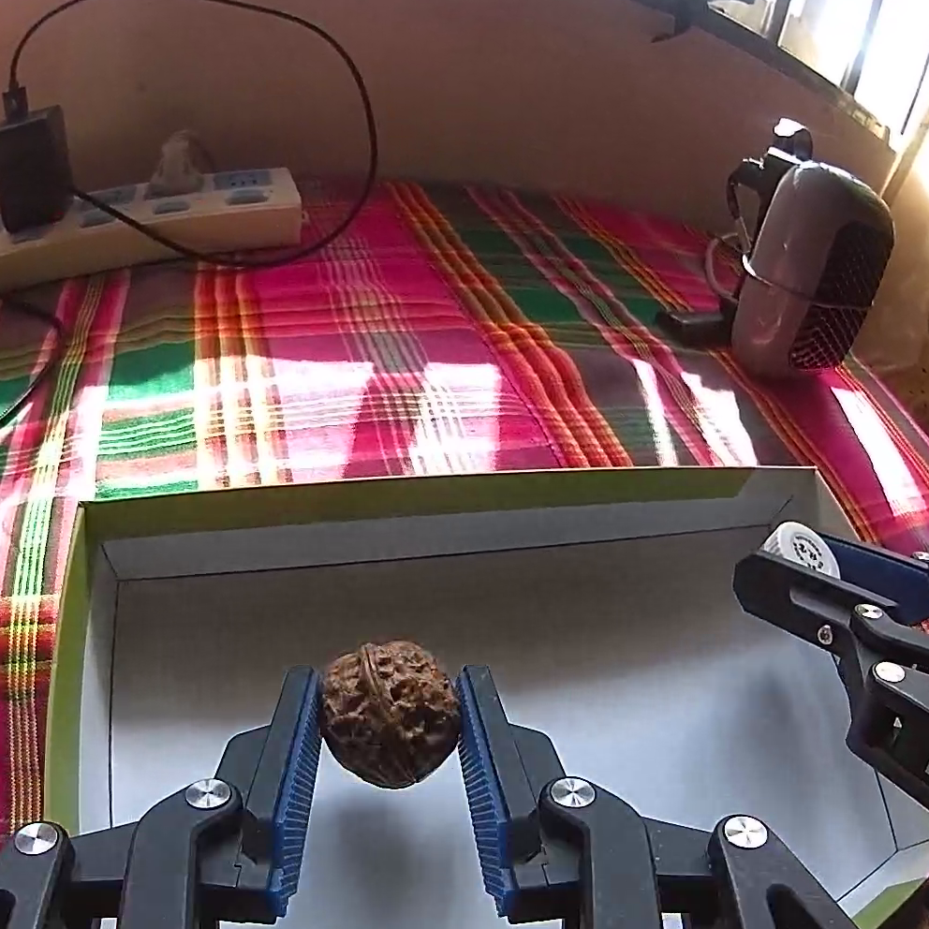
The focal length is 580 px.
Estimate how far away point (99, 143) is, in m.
0.295
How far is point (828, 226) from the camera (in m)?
0.187
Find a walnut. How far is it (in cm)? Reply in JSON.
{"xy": [388, 726], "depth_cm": 10.5}
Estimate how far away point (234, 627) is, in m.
0.149
